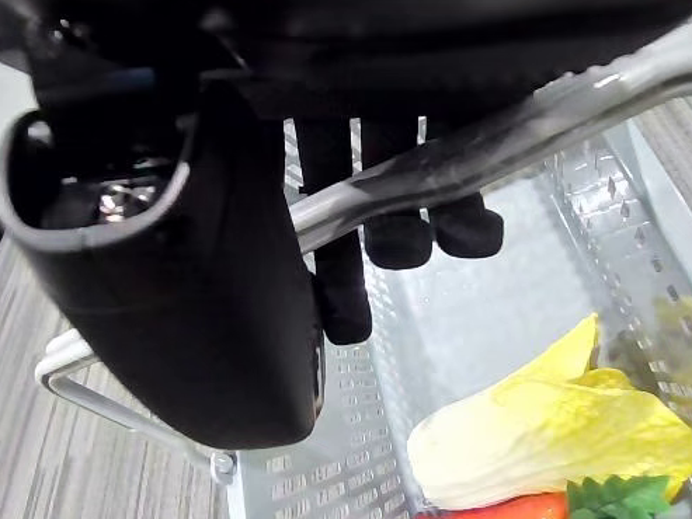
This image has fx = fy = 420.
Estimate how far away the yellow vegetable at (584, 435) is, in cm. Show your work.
Actual size ≈ 14.0 cm
Endpoints: (470, 507), (650, 395)
Size in the image = √((650 − 470)² + (507 − 395)²) = 212 px
Distance = focal length × actual size / size in the image = 420 × 14.0 / 212 = 27.7 cm
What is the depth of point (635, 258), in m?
0.24
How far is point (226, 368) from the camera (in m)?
0.07
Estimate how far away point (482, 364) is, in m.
0.36
